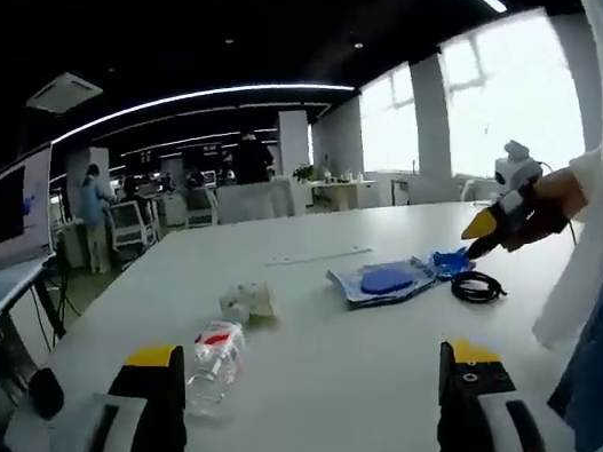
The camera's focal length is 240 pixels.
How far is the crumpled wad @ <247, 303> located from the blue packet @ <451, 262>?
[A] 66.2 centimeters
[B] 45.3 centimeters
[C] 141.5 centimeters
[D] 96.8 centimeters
B
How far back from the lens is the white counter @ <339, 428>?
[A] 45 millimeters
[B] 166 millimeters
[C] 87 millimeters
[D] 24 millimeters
B
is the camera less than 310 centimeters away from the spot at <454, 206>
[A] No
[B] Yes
B
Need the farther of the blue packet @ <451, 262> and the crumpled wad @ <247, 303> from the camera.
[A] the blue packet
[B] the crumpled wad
A
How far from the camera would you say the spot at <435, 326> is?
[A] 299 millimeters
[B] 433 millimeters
A
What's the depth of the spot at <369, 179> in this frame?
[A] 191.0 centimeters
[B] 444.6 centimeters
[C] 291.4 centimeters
B
